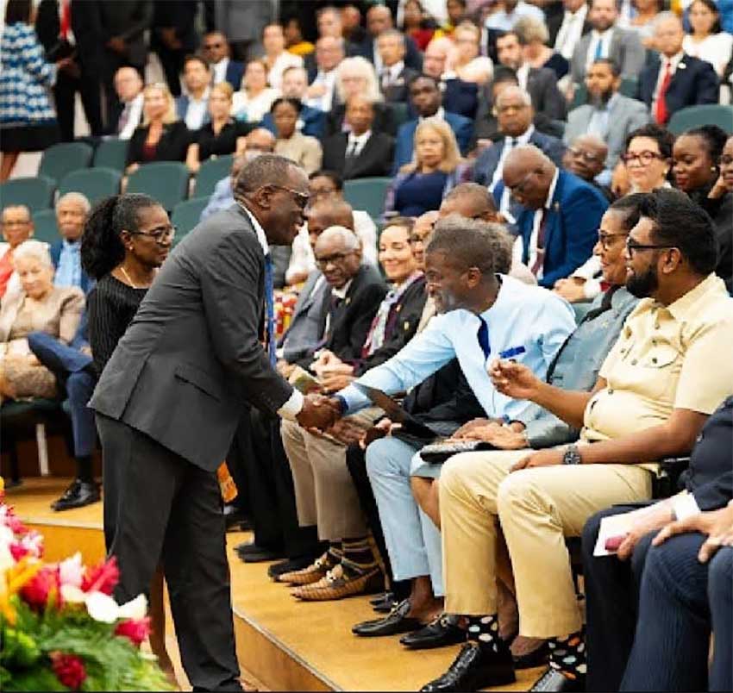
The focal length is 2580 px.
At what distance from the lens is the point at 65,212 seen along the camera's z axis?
12513 millimetres

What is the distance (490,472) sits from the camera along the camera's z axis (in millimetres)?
6407

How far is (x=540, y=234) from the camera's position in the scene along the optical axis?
9.58 m

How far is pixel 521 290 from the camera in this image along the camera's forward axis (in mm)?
7139

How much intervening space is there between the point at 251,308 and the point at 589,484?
97cm

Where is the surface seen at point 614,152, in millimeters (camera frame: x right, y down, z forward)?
(1212, -946, 12633)

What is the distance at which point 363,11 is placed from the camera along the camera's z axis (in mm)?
19550

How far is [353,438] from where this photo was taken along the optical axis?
8016 millimetres

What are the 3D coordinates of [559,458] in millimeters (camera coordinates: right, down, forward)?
(466, 270, 6251)

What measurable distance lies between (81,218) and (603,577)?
7250 mm

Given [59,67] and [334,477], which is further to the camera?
[59,67]

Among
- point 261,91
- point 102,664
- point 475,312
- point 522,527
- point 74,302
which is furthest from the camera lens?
point 261,91

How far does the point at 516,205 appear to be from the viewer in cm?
1069

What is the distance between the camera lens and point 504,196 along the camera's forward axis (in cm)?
1115

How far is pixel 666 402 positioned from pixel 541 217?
138 inches

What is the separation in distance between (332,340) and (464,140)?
5503 millimetres

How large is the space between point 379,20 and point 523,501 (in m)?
12.3

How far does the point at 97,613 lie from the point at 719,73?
10207 millimetres

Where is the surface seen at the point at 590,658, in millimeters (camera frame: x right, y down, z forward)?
(497, 694, 5740)

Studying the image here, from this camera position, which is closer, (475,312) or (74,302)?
(475,312)

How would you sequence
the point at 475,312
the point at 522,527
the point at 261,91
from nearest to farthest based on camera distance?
the point at 522,527
the point at 475,312
the point at 261,91

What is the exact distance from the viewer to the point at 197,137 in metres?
16.4
